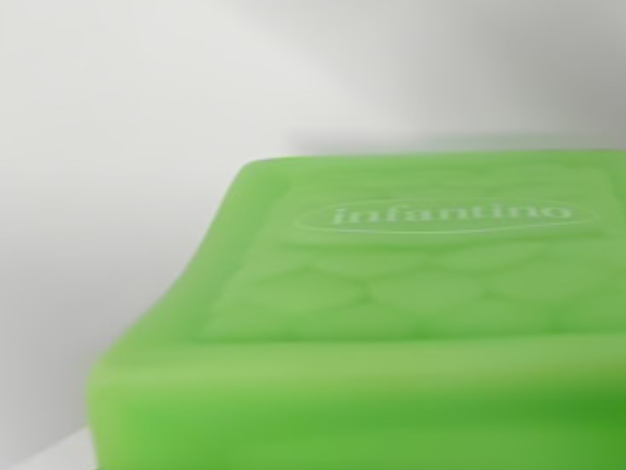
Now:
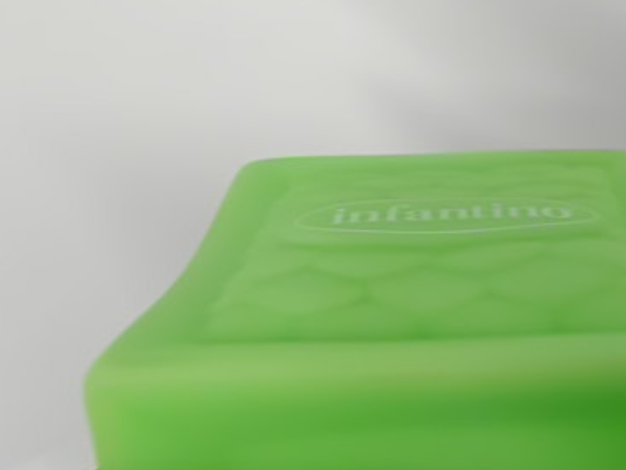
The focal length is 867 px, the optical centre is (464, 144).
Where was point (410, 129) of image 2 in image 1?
hidden
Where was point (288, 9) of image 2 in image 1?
[218, 55]
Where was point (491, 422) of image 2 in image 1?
moved
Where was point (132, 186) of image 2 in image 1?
[3, 301]
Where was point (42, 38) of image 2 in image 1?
out of view
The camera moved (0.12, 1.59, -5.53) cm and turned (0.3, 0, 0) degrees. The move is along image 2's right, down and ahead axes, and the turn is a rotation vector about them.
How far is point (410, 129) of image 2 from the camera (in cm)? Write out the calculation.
Same point in image 1: hidden, so can't triangulate
Depth by eye ≈ 18.8 cm
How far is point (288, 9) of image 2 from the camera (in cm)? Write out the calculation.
Same point in image 1: (218, 55)
Lens distortion: small
Without the rotation = (218, 55) rotated by (-0.3, 0, 0) degrees = (218, 60)
Shift in x = 218 − 288 = -70 px
Pixels from centre = 218 − 464 = -246 px
Depth = (focal length × move right − pixels from centre × move ahead) ÷ shift = (867 × 0.12 − (-246) × (-5.53)) ÷ (-70) = (104.04 − 1360.38) ÷ (-70) = -1256.34 ÷ (-70) = 17.9 cm
